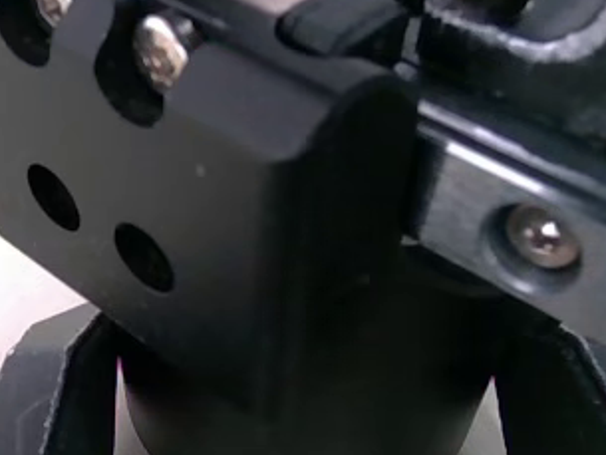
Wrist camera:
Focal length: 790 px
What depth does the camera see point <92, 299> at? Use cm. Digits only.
6.4

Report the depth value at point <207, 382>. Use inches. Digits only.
2.4

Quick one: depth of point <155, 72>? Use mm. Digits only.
53

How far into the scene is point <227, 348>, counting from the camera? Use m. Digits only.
0.056

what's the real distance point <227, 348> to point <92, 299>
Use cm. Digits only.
1.5

